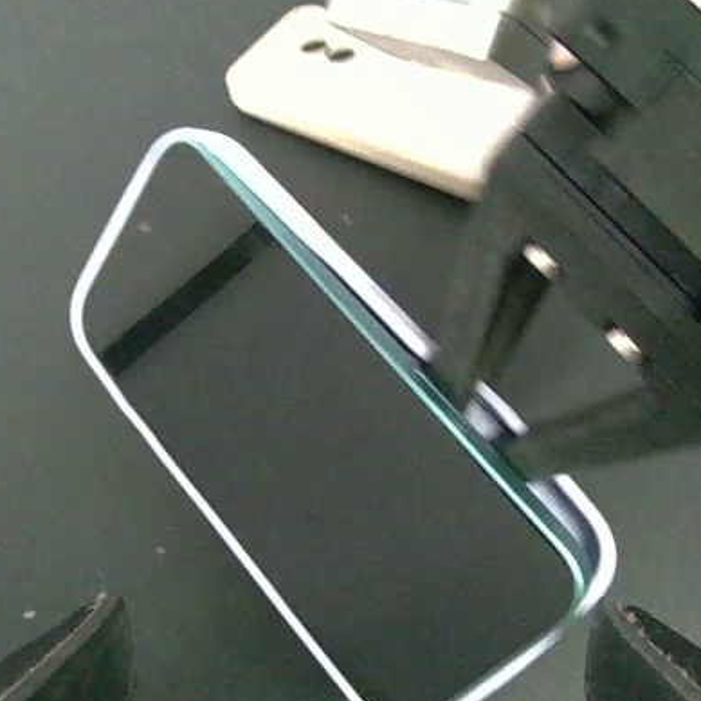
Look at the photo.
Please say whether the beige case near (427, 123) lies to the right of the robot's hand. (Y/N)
Y.

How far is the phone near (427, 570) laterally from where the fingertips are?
Right by 21 millimetres.

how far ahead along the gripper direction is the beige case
282 millimetres.

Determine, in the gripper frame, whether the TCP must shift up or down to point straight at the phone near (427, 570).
Down.

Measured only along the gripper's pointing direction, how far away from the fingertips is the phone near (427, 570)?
112 millimetres.

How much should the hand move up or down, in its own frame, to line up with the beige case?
Up by 45 millimetres.

